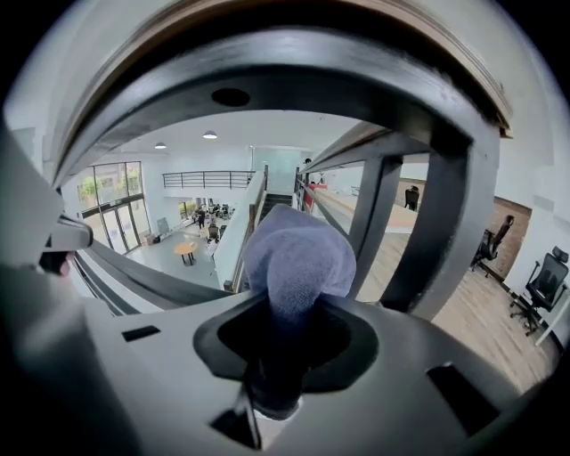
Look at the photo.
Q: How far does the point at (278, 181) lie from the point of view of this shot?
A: 7.24 metres
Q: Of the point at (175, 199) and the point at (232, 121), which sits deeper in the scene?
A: The point at (175, 199)
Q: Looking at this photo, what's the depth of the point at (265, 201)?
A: 5.72 metres
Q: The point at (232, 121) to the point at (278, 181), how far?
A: 3.72 metres
